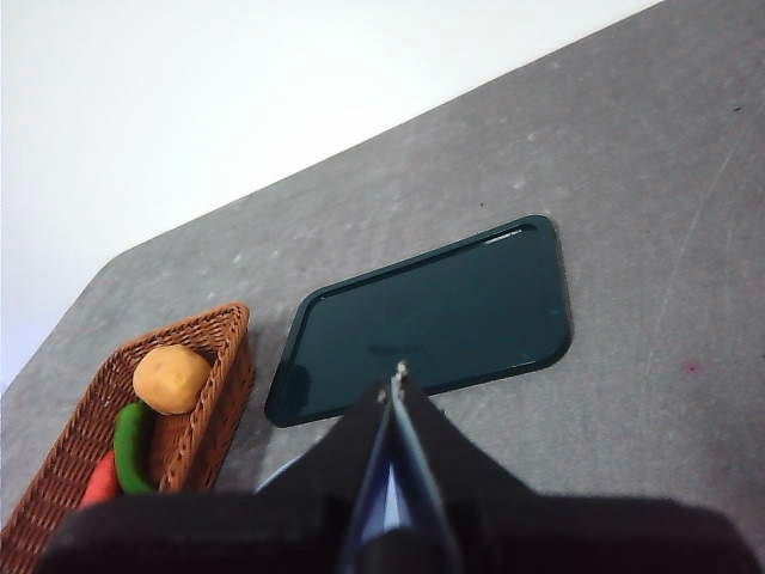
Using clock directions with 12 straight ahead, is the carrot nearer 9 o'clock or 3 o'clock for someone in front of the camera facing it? 3 o'clock
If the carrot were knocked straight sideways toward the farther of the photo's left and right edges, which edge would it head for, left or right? right
